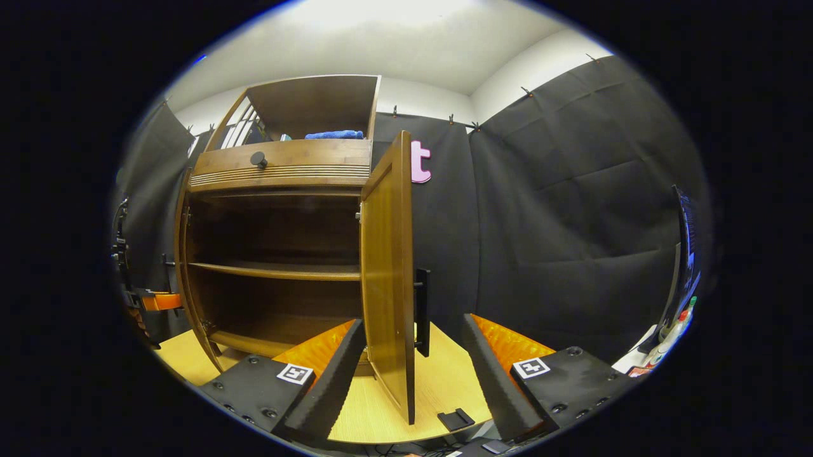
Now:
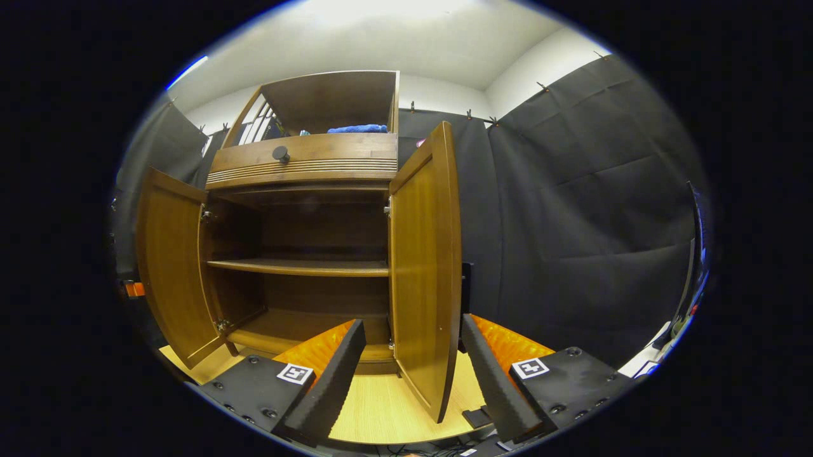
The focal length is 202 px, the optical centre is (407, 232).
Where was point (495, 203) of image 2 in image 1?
[473, 208]
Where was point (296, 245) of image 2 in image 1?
[275, 249]
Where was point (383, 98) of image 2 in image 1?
[363, 103]
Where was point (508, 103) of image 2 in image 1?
[492, 108]
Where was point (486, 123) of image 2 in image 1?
[468, 128]
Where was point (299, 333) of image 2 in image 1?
[279, 335]
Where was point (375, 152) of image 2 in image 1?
[348, 158]
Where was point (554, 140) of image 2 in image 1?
[535, 145]
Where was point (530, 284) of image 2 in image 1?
[508, 287]
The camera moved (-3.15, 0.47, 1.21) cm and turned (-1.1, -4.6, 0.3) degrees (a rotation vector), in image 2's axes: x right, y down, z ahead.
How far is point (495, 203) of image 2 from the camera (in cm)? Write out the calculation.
Same point in image 1: (473, 208)
Lens distortion: small
With the camera's turn undone = (473, 208) rotated by (1.1, 4.6, -0.3) degrees = (492, 203)
Parallax in x = 492 - 495 = -3 px, too small to triangulate
Depth by eye ≈ 110.2 cm
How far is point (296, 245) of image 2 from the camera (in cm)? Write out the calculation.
Same point in image 1: (275, 249)
Lens distortion: too large to triangulate
Depth by eye ≈ 76.2 cm
